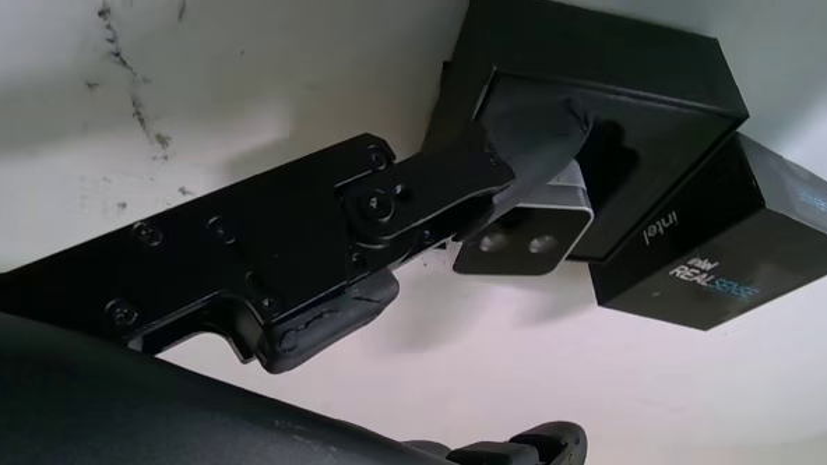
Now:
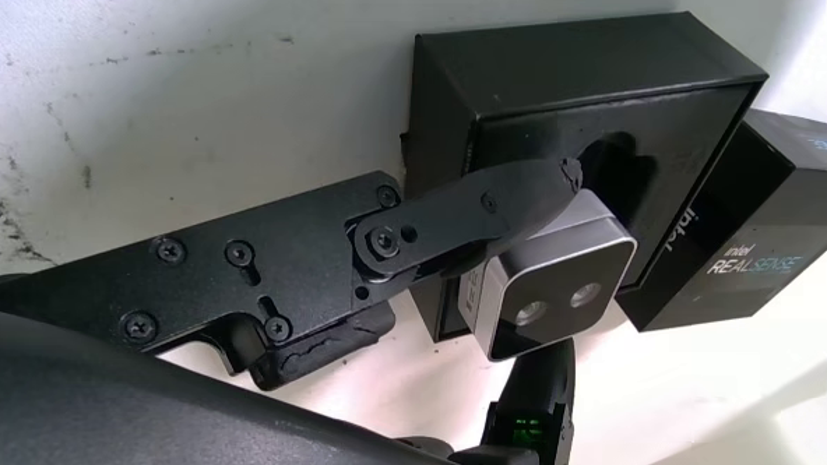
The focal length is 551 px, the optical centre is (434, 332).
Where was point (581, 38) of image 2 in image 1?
[612, 31]
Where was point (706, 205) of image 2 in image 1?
[687, 215]
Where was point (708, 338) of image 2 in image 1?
[676, 346]
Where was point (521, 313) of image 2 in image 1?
[487, 240]
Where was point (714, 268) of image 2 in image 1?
[676, 272]
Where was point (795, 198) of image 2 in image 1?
[761, 235]
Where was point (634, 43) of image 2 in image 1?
[654, 51]
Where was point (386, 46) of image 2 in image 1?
out of view
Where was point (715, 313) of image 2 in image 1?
[671, 314]
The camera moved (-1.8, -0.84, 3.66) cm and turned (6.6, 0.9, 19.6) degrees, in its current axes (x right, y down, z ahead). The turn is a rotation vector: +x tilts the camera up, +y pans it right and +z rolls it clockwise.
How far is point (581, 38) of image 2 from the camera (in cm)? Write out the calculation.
Same point in image 1: (612, 31)
Lens distortion: small
With the camera's turn undone = (612, 31) rotated by (-6.6, -0.9, -19.6) degrees = (499, 71)
Shift in x = 499 − 581 = -82 px
Pixels from centre = 499 − 434 = 65 px
Depth = (focal length × move right − pixels from centre × move ahead) / shift = (551 × (-1.8) − 65 × 3.66) / (-82) = (-991.8 − 237.9) / (-82) = -1229.7 / (-82) = 15.0 cm
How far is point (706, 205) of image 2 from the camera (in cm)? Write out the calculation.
Same point in image 1: (687, 215)
Lens distortion: small
With the camera's turn undone = (687, 215) rotated by (-6.6, -0.9, -19.6) degrees = (629, 206)
Shift in x = 629 − 706 = -77 px
Pixels from centre = 629 − 434 = 195 px
Depth = (focal length × move right − pixels from centre × move ahead) / shift = (551 × (-1.8) − 195 × 3.66) / (-77) = (-991.8 − 713.7) / (-77) = -1705.5 / (-77) = 22.1 cm
